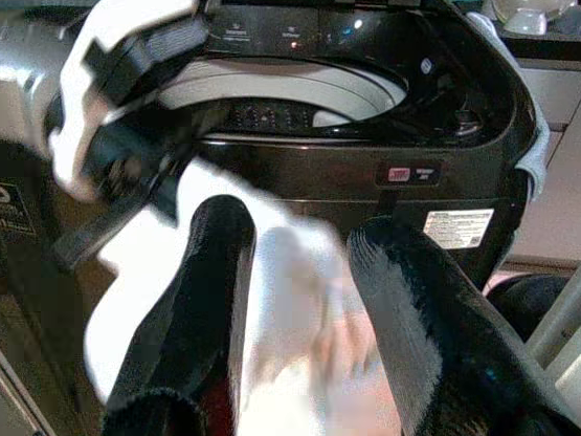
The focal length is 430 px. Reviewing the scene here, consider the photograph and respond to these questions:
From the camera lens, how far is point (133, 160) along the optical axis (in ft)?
0.64

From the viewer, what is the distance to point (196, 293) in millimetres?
66

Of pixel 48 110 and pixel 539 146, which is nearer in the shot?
pixel 48 110

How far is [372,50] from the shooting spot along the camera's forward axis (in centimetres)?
64.6

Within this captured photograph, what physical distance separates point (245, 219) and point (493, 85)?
351mm

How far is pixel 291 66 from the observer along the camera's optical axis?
742mm

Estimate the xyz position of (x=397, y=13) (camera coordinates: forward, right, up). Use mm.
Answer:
(614, 154, 297)

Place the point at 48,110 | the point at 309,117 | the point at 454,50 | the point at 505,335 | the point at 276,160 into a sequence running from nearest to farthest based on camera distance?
the point at 505,335
the point at 48,110
the point at 276,160
the point at 454,50
the point at 309,117

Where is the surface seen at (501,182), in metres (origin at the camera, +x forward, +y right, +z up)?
(0.340, 0.165, 0.028)

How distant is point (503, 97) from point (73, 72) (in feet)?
1.05

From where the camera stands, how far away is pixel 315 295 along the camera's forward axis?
0.477 ft

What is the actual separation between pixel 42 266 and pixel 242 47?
497 millimetres

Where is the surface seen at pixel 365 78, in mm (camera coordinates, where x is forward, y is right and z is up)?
(652, 114, 215)

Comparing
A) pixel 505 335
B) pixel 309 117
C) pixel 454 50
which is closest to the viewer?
pixel 505 335

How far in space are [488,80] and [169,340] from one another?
401 millimetres

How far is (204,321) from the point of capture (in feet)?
0.20

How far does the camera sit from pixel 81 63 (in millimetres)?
161

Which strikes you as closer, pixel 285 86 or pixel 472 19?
pixel 472 19

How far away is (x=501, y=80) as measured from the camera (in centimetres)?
36.5

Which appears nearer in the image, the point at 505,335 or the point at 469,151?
the point at 505,335

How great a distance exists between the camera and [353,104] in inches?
27.42

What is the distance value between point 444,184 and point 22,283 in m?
0.45

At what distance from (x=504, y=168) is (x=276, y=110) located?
1.609 ft
